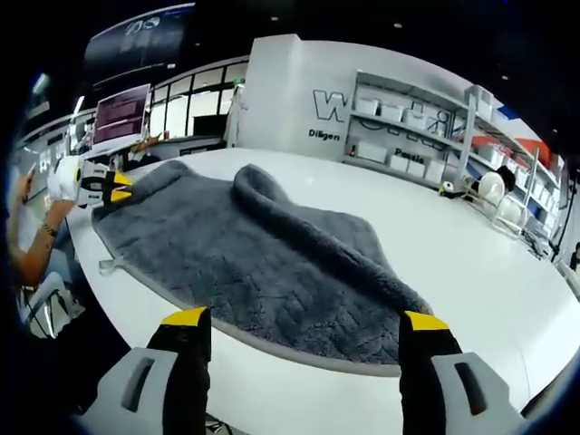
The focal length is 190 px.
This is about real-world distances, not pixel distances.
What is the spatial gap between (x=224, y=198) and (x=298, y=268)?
0.23m

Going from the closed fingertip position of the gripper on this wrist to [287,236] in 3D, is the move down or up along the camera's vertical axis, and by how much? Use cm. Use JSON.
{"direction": "up", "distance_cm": 4.3}

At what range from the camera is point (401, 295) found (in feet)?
0.55

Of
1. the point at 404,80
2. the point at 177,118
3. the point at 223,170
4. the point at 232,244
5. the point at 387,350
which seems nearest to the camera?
the point at 387,350

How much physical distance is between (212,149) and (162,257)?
269.9 centimetres

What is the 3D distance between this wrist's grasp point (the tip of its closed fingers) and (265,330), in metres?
0.05

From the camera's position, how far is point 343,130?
7.932 feet

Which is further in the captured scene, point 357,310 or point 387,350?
point 357,310

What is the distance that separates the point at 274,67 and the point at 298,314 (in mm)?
3098

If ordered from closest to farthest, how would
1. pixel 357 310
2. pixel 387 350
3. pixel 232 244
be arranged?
pixel 387 350, pixel 357 310, pixel 232 244

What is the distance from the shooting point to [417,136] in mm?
2102

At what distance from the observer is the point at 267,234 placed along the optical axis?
0.26 m

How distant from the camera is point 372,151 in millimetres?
2207

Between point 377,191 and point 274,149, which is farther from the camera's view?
point 274,149

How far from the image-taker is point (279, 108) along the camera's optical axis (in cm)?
238.2

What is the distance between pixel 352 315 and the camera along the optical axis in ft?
0.53

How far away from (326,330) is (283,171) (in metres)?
0.59

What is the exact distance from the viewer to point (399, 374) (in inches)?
4.14

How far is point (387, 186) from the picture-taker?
72.7 centimetres

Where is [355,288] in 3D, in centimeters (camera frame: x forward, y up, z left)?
(19.0, -6.5, -6.0)

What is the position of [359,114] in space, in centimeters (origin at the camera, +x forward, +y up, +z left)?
(182.4, 125.7, -67.9)

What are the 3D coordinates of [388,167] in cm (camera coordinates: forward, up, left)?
(206.6, 71.7, -107.7)

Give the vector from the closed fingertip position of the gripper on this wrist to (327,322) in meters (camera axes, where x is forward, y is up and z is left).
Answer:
(0.026, -0.028, -0.014)

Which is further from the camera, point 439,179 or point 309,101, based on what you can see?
point 309,101

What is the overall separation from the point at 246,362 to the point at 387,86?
283.6cm

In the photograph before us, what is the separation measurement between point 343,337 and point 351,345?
10 mm

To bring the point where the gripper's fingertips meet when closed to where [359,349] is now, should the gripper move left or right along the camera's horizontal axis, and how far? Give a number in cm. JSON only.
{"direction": "right", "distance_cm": 3.9}
